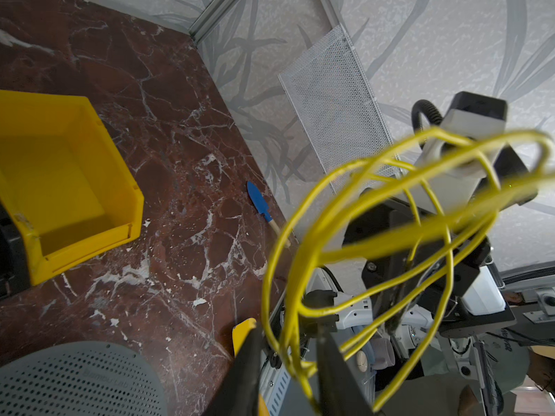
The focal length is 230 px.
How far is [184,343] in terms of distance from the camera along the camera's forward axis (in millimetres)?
388

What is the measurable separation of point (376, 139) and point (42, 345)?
720 millimetres

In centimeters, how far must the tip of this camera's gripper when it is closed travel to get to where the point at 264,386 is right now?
47.8

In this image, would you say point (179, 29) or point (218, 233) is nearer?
point (218, 233)

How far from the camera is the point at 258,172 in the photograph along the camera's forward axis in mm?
735

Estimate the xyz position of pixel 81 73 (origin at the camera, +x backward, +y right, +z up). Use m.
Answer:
(-0.403, -0.323, 0.209)

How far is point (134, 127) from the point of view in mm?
447

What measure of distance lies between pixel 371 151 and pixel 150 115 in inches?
21.62

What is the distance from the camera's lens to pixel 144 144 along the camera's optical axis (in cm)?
45.1

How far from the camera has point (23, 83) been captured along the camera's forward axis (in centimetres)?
33.6

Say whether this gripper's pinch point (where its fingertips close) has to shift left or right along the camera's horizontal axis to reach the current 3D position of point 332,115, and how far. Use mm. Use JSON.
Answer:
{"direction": "right", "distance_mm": 154}

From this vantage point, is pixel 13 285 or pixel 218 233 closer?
pixel 13 285

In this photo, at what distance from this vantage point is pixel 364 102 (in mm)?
613

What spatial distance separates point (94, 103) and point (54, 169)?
0.451ft

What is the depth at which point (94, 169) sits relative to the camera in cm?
34.0

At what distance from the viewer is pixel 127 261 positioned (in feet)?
1.187

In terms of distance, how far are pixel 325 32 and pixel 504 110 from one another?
0.621 metres

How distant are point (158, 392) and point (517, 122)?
2.782ft

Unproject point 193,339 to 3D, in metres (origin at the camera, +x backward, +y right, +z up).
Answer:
(-0.402, -0.140, -0.208)

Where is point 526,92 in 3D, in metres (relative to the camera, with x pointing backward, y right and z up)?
(-0.501, 0.568, 0.246)

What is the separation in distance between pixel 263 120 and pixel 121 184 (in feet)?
1.735

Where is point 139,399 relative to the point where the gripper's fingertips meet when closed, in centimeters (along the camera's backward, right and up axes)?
(-17.0, -15.5, -14.6)

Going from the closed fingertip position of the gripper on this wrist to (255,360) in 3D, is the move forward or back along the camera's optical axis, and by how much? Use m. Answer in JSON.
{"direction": "back", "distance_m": 0.019}

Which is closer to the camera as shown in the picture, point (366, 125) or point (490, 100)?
point (490, 100)

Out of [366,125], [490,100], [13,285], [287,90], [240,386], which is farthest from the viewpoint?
[366,125]

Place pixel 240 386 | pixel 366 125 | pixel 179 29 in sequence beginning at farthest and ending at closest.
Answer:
pixel 179 29 → pixel 366 125 → pixel 240 386

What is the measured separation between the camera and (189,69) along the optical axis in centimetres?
63.4
